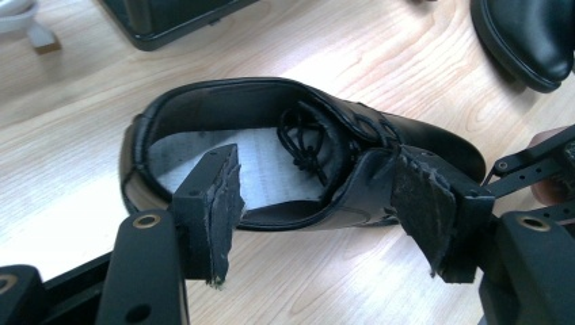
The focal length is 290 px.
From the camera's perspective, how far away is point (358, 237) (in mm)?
244

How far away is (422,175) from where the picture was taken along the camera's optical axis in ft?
0.283

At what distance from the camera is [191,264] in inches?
2.95

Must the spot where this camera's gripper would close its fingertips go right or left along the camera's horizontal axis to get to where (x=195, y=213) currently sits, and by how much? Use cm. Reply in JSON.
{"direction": "left", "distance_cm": 3.3}

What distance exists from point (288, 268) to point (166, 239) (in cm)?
17.0

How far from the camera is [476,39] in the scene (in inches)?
14.33

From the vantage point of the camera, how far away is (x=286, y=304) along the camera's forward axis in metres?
0.213

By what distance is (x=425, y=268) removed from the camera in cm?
25.5

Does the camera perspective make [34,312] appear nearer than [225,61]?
Yes

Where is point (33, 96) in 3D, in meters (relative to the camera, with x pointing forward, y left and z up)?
(0.199, 0.173, 0.044)

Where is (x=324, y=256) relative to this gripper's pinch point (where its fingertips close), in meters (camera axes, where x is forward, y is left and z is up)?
(0.118, -0.020, -0.068)

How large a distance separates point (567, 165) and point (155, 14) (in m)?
0.292

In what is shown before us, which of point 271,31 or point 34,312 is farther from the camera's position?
point 271,31

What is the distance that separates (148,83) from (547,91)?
0.429m

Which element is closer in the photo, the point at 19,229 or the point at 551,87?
the point at 19,229

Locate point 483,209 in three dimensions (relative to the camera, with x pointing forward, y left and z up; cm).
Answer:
(7.0, -4.7, -1.1)

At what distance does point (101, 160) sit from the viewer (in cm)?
20.1

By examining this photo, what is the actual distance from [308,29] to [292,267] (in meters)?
0.221

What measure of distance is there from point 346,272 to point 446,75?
25.0 centimetres

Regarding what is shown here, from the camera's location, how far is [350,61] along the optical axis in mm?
292

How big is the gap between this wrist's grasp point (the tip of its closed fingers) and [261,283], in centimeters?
13.1

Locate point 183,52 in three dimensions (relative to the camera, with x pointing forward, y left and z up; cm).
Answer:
(24.1, 8.4, 9.0)

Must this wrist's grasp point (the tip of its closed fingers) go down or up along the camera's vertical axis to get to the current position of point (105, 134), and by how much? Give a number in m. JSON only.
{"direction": "up", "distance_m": 0.026}

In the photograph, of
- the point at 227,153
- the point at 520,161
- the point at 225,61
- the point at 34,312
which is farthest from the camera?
the point at 225,61

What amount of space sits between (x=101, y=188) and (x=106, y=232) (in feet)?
0.096

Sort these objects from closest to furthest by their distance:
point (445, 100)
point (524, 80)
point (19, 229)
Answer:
point (19, 229) < point (445, 100) < point (524, 80)

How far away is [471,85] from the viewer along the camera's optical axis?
13.30 inches
